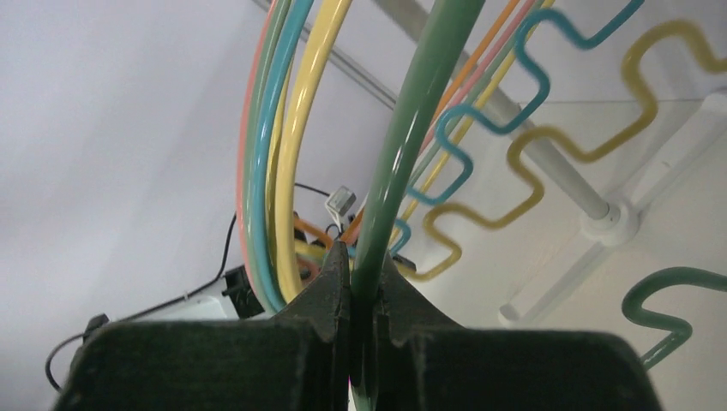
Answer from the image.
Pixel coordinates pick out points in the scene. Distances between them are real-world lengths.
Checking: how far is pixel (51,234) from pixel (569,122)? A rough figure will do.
Just about 970 millimeters.
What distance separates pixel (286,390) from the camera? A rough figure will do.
Estimated at 30 millimeters.
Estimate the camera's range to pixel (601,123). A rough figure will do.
About 536 millimeters from the camera.
